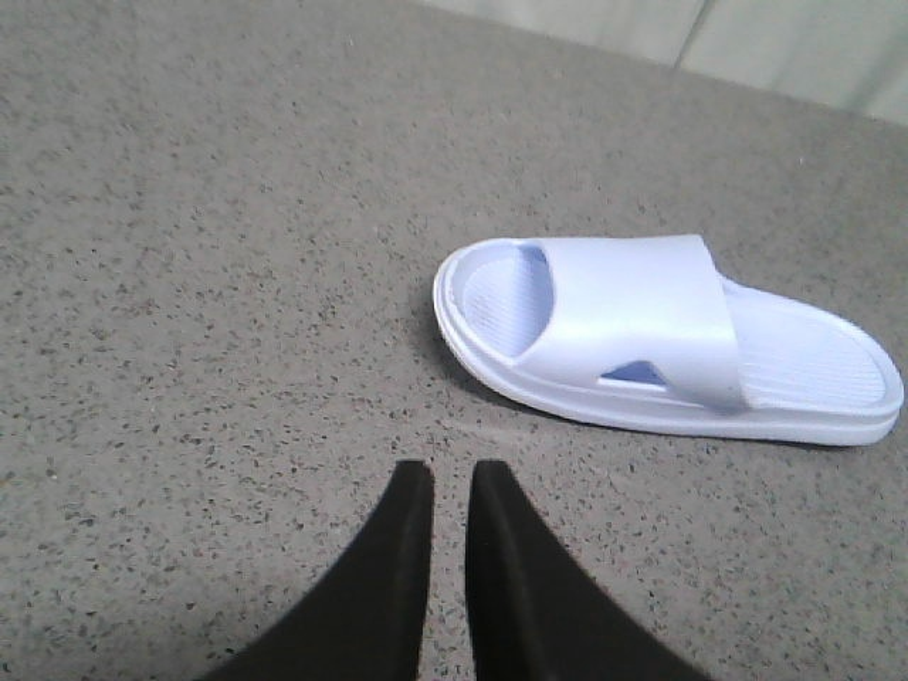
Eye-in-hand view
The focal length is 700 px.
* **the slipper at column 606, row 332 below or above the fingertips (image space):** above
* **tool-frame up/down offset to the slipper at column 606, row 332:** 3.9 centimeters down
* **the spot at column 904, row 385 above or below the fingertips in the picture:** above
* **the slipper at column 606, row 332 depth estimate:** 29.3 centimeters
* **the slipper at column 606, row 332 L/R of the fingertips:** right
